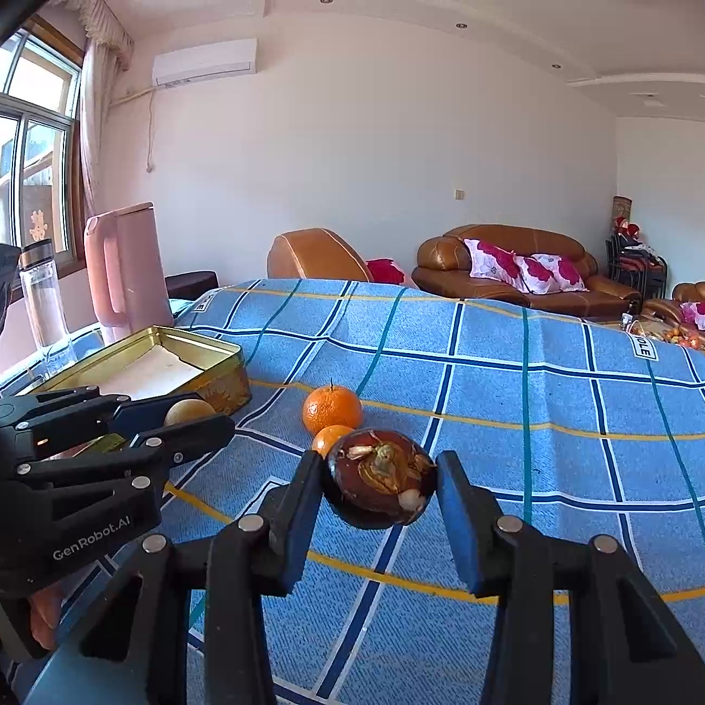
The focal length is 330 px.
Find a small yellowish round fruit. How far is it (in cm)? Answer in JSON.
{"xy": [187, 410], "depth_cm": 14.8}
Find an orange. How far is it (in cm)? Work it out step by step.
Position in the image: (332, 405)
Opposite edges: (301, 413), (360, 403)
Apparent span = √((360 - 301)² + (413 - 403)²) = 60 px
Actual span ≈ 4.7 cm
Distance from the camera = focal length × actual span / apparent span = 330 × 4.7 / 60 = 25.9 cm
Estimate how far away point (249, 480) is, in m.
0.21
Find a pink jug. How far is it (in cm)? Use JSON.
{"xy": [121, 248], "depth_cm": 35.2}
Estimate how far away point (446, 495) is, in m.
0.10
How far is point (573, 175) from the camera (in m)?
2.74
